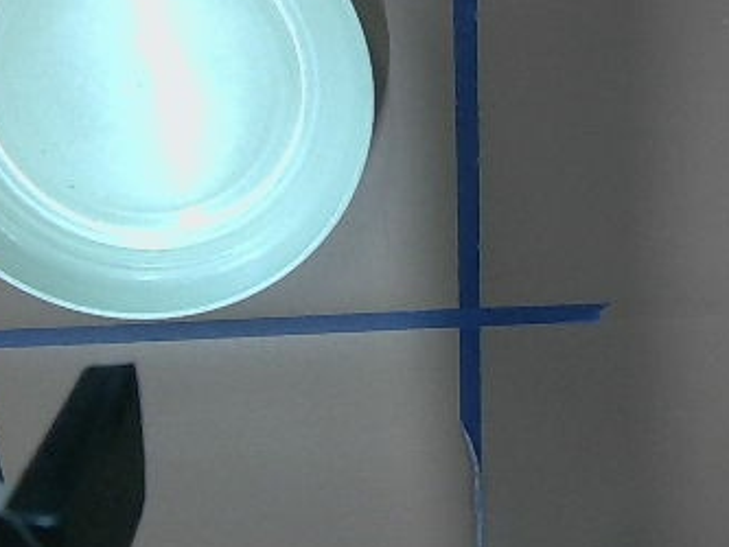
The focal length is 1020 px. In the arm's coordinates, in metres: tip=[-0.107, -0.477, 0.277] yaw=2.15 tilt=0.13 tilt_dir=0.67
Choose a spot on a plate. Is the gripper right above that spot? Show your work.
Plate: at (128, 84)
Where the gripper would land: (405, 8)
Error right in the image ~ -0.116 m
Error up in the image ~ -0.029 m
Image right, in the arm's axes = (cos(yaw), sin(yaw)) = (cos(2.15), sin(2.15)) = (-0.547, 0.837)
Image up, in the arm's axes = (-sin(yaw), cos(yaw)) = (-0.837, -0.547)
Move = error right * image right + error up * image up = -0.116 * (-0.547, 0.837) + (-0.029) * (-0.837, -0.547) = (0.088, -0.081) m
Target = tip + move = (-0.107, -0.477) + (0.088, -0.081) = (-0.019, -0.558) m
Distance to move = sqrt(0.088**2 + (-0.081)**2) = 0.120 m
Lined up (within 0.02 m)? 0.120 >= 0.02, so no
